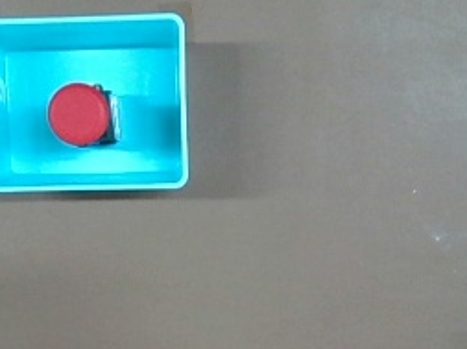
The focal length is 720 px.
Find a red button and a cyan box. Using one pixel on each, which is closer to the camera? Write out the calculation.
Red button: pixel (80, 106), depth ≈ 44.6 cm
Cyan box: pixel (13, 60), depth ≈ 51.6 cm
Compare the depths: 44.6 < 51.6
Closer: red button
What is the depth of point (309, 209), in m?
0.531
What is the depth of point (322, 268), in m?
0.538
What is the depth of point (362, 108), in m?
0.518
